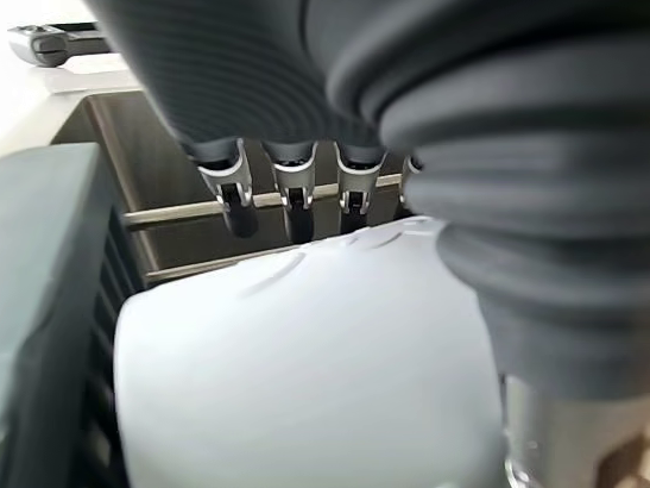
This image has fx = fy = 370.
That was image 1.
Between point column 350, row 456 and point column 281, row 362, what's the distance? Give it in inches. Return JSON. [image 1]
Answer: {"result_in": 1.0}
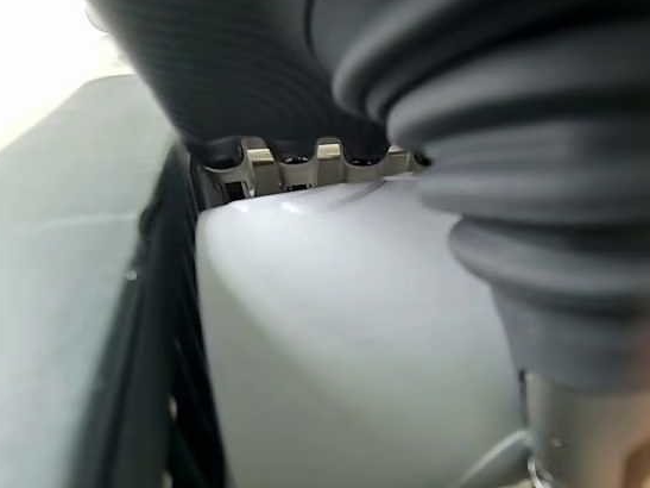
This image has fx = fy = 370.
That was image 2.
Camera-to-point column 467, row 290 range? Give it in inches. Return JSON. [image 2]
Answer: {"result_in": 3.0}
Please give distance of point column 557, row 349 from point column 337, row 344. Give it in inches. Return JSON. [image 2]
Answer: {"result_in": 1.5}
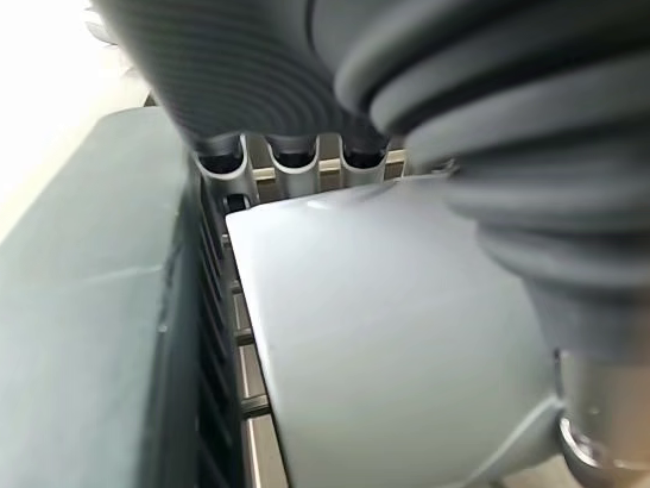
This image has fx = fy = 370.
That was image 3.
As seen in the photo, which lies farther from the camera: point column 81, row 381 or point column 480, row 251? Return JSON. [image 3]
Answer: {"result": "point column 480, row 251"}
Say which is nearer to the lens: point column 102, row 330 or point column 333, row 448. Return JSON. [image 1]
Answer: {"result": "point column 333, row 448"}
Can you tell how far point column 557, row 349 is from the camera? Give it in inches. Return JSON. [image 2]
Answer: {"result_in": 2.3}
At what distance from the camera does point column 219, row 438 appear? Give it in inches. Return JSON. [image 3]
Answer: {"result_in": 2.7}
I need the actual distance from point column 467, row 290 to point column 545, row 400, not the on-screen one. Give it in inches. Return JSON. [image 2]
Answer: {"result_in": 1.0}
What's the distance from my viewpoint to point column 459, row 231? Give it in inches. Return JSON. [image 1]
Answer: {"result_in": 2.7}
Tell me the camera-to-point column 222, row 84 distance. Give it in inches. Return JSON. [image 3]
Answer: {"result_in": 3.0}
